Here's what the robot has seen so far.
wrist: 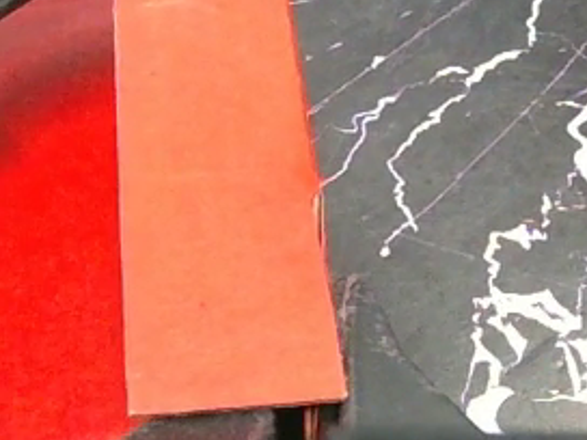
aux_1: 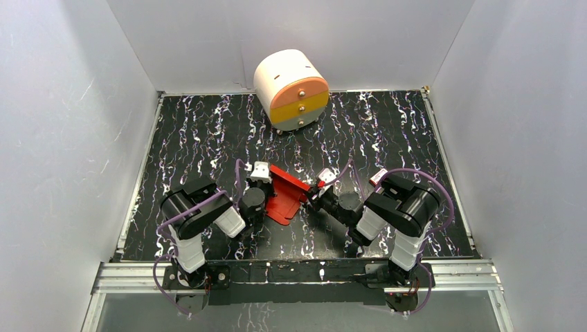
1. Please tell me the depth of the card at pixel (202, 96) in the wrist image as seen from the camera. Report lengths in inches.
4.4 inches
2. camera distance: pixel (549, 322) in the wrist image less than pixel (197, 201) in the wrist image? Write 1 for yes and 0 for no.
0
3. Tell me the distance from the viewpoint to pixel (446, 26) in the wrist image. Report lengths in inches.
10.0 inches
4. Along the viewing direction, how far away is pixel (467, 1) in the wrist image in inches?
10.2 inches
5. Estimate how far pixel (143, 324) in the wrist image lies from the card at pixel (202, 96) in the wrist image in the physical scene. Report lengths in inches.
1.2 inches
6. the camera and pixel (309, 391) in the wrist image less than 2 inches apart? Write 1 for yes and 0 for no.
0
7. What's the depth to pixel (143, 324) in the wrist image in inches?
3.7 inches
